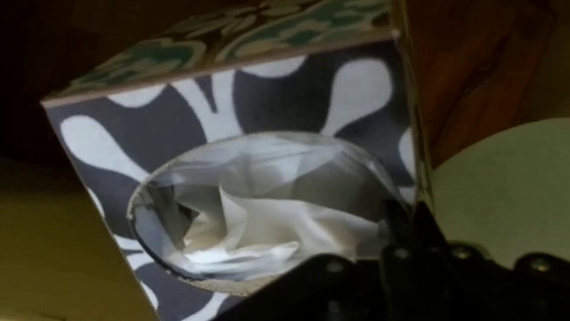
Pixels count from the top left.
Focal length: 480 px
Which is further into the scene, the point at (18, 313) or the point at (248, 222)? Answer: The point at (18, 313).
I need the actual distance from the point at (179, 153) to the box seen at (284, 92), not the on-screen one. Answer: Around 0.043 m.
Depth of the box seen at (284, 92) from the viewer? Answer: Around 0.146 m.
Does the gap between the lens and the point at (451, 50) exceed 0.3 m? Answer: Yes.
